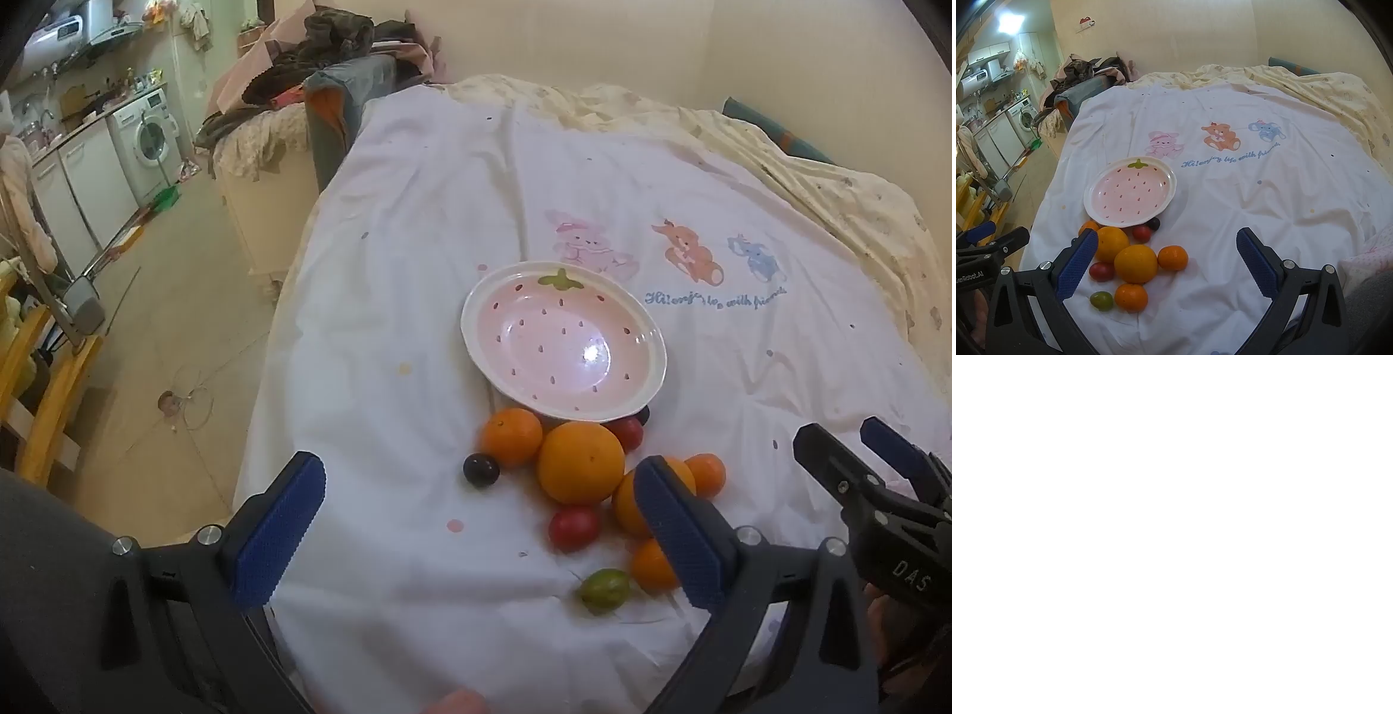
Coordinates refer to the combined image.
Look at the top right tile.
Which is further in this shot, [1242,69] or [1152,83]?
[1242,69]

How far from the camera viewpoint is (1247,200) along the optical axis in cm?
29.1

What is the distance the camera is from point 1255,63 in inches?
50.52

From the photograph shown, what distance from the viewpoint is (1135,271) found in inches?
7.35

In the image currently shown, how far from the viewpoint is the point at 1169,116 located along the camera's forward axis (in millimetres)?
578

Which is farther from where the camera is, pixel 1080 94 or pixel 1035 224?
pixel 1080 94

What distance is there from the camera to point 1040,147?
1.89 meters

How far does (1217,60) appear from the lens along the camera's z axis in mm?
1326

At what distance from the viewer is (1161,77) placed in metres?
0.93

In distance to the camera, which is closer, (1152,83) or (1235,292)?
(1235,292)

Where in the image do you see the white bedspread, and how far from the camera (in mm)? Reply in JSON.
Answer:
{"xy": [1229, 205], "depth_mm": 288}

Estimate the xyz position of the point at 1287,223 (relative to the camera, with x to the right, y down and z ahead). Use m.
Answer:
(0.207, 0.072, 0.231)

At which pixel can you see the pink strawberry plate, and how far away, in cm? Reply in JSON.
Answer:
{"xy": [1131, 192], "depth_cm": 35.8}

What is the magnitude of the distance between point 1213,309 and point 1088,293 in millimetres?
177

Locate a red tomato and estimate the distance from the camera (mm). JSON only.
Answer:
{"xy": [1101, 272], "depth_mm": 209}

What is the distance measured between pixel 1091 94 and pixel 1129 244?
74.1 centimetres

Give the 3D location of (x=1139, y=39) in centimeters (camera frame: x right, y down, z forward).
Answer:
(-26.9, -135.3, 116.1)

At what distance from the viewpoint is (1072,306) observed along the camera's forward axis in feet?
0.55

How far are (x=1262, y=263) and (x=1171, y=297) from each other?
15.7 cm

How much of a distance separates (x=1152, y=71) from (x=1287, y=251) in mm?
1716
